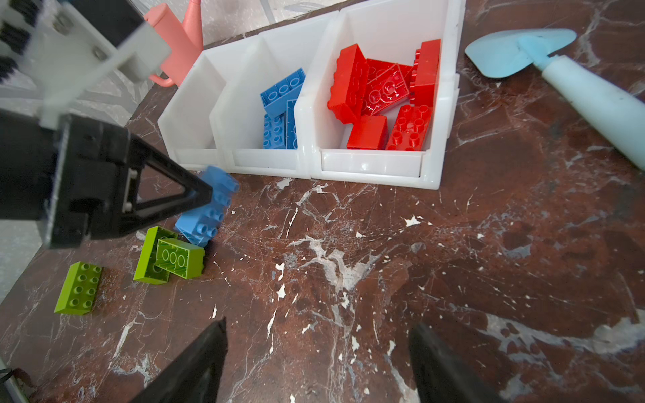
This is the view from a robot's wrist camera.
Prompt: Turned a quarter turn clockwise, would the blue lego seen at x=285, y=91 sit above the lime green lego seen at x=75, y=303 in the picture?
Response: no

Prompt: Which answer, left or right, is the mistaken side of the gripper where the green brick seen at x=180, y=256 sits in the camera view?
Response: right

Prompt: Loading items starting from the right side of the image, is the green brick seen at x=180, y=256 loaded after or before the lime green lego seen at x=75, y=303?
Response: before

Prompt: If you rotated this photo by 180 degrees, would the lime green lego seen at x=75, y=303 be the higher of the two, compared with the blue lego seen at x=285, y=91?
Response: yes

